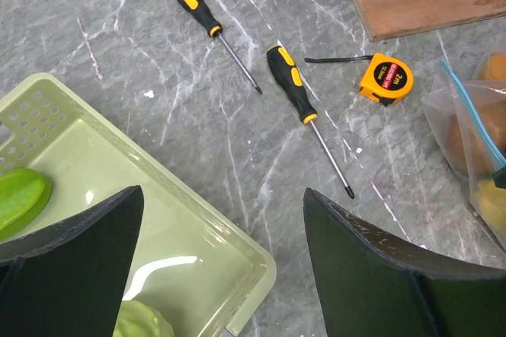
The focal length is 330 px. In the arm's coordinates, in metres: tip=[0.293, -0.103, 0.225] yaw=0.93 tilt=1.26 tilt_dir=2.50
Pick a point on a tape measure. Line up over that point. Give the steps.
Tape measure: pixel (388, 78)
Where the gripper would land: (229, 246)
Gap right in the image ~ 0.185 m
Gap up in the image ~ 0.192 m
Image right, in the arm's axes = (cos(yaw), sin(yaw)) = (cos(0.93), sin(0.93)) = (0.598, 0.802)
Image up, in the arm's axes = (-sin(yaw), cos(yaw)) = (-0.802, 0.598)
Move = gap right * image right + gap up * image up = 0.185 * (0.598, 0.802) + 0.192 * (-0.802, 0.598) = (-0.043, 0.263) m
Target = tip + move = (0.293, -0.103) + (-0.043, 0.263) = (0.250, 0.160) m
Distance to move = sqrt((-0.043)**2 + 0.263**2) = 0.266 m
Lined up to begin with (within 0.02 m)? 0.266 >= 0.02, so no
